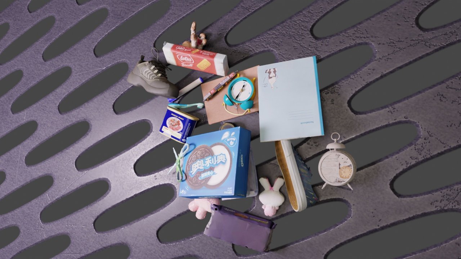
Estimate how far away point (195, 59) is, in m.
1.062
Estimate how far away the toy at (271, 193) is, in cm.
98.8
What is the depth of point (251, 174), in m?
0.988
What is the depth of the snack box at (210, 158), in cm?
98.5
